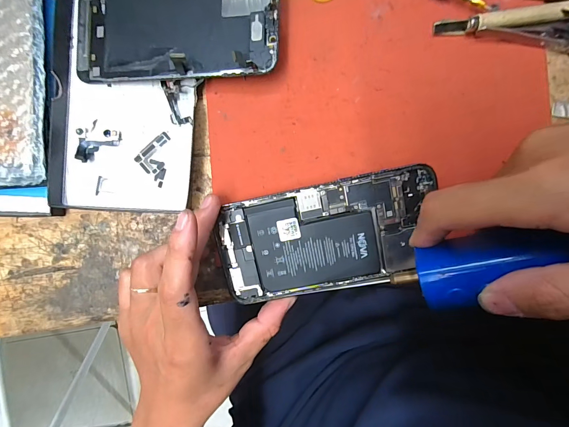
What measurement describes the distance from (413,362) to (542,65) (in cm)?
27.5

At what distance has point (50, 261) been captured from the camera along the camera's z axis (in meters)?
0.247

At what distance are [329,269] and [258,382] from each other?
259 mm

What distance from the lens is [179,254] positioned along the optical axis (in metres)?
0.176

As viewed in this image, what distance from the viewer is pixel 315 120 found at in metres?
0.242

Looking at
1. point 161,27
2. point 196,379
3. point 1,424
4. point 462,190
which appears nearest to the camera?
point 462,190

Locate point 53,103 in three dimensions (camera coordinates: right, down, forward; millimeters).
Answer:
(-172, -81, 231)

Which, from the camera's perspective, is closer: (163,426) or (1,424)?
(163,426)

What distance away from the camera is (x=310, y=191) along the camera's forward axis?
8.85 inches

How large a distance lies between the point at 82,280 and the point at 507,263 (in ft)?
0.946

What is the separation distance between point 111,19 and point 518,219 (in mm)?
292

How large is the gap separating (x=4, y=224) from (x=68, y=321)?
93 millimetres

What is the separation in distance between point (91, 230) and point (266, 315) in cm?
15.5

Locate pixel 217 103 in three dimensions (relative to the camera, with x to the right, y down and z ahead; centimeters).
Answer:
(-5.2, -8.4, 24.4)

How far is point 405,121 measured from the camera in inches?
9.49

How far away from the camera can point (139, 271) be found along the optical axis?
0.209m

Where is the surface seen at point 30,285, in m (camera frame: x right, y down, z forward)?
(-0.205, 0.058, 0.246)

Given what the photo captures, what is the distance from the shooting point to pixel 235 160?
0.795 feet

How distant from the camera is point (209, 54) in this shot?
228mm

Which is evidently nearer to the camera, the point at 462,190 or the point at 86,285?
the point at 462,190

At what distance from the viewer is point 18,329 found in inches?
9.65

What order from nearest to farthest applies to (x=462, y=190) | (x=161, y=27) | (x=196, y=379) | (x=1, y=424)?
(x=462, y=190) → (x=196, y=379) → (x=161, y=27) → (x=1, y=424)

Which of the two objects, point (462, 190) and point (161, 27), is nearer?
point (462, 190)
